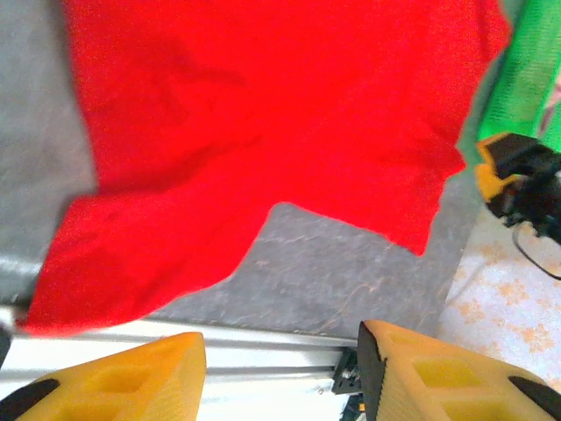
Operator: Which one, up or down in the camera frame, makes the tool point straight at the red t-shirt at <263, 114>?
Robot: up
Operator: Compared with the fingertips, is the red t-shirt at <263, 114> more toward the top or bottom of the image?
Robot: top
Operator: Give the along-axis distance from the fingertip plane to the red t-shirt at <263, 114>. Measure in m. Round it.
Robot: 0.23
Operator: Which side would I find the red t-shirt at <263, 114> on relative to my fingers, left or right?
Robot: left
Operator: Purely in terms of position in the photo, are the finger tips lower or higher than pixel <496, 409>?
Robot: higher
